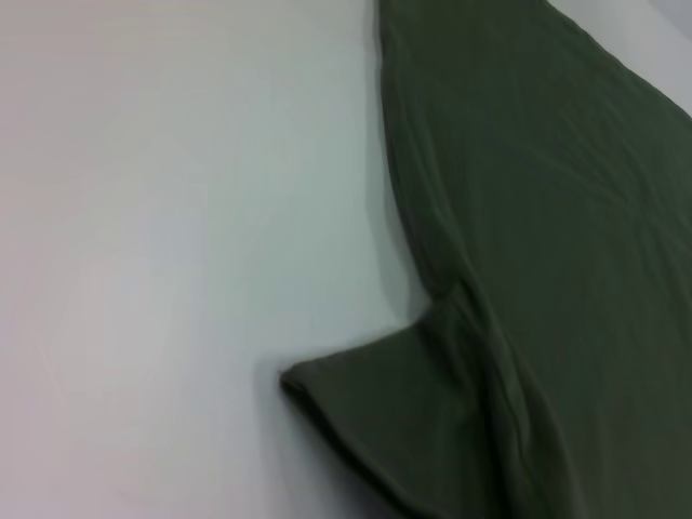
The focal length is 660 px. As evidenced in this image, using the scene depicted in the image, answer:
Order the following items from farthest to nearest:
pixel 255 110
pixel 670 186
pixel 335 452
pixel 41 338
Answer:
pixel 670 186 > pixel 255 110 > pixel 335 452 > pixel 41 338

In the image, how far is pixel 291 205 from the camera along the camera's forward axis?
0.814ft

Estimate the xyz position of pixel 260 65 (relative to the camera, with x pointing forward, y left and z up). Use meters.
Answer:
(0.283, 0.034, 0.085)

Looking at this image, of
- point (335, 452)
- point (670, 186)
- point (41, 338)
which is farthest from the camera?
point (670, 186)

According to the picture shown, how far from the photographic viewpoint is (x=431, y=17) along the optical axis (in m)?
0.419

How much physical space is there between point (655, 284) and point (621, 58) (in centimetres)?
32.5

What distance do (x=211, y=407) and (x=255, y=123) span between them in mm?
122

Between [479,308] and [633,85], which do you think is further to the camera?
[633,85]

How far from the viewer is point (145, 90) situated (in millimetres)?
233

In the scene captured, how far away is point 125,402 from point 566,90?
1.406ft

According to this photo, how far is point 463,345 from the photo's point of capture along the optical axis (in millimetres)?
263

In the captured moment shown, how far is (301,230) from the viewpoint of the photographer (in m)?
0.244

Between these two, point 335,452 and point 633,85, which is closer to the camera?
point 335,452

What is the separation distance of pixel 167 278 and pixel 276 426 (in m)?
0.055

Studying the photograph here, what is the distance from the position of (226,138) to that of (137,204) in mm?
53

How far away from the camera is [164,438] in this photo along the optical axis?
0.172 meters

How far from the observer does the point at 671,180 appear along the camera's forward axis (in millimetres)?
531

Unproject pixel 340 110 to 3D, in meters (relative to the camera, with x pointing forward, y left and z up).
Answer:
(0.303, -0.001, 0.070)

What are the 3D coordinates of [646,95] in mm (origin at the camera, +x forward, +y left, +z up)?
(613, -283, 155)

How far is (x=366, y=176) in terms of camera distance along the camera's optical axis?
0.944 ft

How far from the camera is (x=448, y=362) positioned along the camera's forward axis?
0.255 meters

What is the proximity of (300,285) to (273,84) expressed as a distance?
0.326 feet

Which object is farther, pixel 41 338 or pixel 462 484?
pixel 462 484
